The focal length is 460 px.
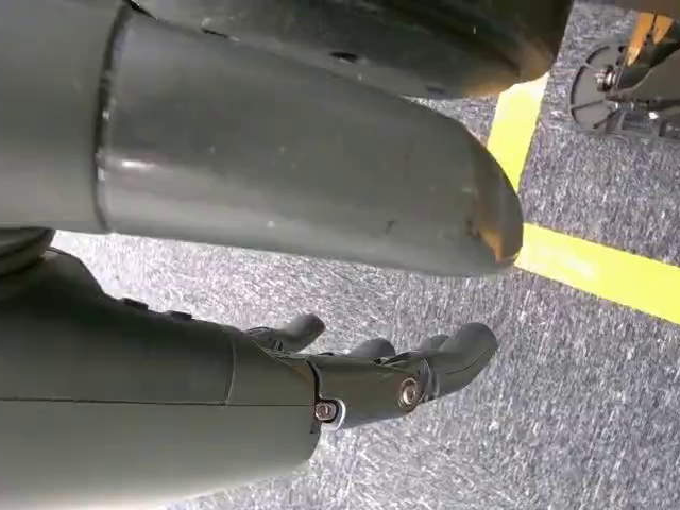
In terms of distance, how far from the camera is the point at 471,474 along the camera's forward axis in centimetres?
68.2

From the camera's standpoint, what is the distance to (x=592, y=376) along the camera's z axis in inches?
21.61

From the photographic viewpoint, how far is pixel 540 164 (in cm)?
58.3

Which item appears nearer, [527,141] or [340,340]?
[527,141]

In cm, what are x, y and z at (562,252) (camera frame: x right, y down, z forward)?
(28.4, -0.3, 56.8)

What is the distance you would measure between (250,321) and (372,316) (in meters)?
0.39

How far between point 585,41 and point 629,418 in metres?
0.46

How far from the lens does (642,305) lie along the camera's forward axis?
0.51 metres

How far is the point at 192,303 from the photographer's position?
4.247ft

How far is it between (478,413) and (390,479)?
0.24m

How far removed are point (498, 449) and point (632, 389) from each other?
8.39 inches

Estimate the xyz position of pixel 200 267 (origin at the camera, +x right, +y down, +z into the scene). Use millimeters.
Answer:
(-371, 33, 1256)

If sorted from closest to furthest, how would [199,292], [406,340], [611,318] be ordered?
[611,318] < [406,340] < [199,292]

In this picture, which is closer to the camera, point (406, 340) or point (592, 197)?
point (592, 197)

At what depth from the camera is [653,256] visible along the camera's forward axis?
49.5 cm

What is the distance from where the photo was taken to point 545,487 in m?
0.60

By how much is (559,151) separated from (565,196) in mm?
57

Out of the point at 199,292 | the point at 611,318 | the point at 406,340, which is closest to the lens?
the point at 611,318

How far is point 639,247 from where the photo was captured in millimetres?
505

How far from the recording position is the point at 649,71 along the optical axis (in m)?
0.28

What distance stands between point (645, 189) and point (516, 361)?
0.27 meters

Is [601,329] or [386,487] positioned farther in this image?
[386,487]

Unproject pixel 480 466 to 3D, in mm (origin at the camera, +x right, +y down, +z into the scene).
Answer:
(211, 317, 669)
